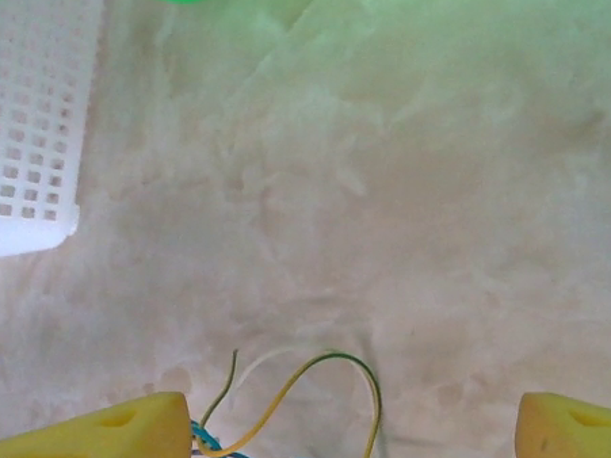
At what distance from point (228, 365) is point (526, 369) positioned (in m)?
0.13

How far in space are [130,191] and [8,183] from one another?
0.06 meters

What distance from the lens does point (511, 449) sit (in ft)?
0.50

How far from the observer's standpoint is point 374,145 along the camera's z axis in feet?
0.66

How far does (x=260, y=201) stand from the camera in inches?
9.39

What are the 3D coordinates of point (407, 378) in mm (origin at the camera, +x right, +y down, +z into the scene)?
(34, 51, 179)

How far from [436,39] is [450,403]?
12.5cm

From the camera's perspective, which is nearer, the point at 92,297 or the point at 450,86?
the point at 450,86

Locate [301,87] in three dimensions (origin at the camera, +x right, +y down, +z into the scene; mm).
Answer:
(-2, -61, 230)

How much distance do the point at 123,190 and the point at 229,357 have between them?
0.438 feet

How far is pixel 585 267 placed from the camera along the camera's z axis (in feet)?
0.47

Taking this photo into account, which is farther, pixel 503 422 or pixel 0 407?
pixel 0 407

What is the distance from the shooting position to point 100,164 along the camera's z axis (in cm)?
34.3

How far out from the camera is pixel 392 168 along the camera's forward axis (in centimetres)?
19.3

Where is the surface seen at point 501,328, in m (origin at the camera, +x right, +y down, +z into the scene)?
(0.060, 0.030, 0.158)

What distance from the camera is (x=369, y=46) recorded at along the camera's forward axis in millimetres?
207

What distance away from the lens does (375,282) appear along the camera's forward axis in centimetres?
19.2

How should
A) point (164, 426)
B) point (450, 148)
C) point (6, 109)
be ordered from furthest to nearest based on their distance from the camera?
1. point (6, 109)
2. point (450, 148)
3. point (164, 426)

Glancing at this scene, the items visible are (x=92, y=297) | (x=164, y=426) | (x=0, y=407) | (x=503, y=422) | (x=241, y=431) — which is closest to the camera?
(x=164, y=426)

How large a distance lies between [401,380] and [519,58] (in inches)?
4.44

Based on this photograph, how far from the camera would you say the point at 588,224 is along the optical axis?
14.4 centimetres

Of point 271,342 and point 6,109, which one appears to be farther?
point 6,109

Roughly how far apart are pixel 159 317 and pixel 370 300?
133 mm
